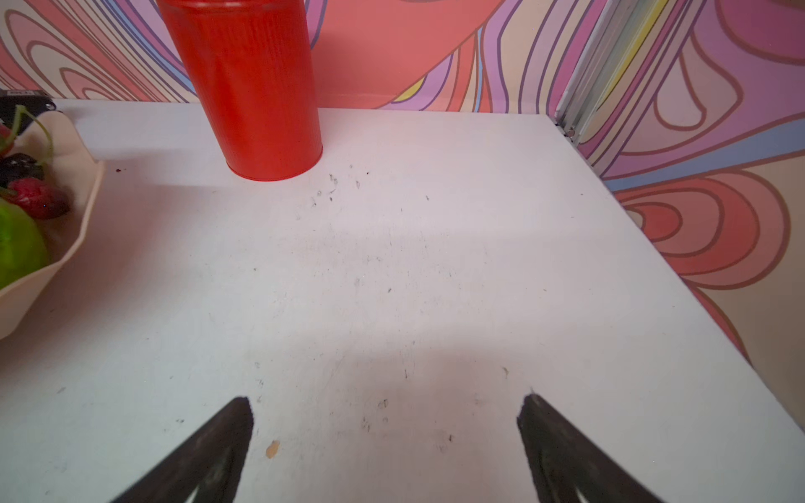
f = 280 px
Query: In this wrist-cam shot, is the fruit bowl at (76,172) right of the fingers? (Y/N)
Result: N
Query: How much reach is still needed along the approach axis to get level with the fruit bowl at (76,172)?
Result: 15.6 centimeters
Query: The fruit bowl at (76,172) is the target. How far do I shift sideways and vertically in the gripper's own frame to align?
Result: left 23.1 centimeters; up 4.2 centimeters
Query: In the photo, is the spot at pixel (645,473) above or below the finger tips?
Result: below
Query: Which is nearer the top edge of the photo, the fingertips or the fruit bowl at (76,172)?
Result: the fruit bowl at (76,172)
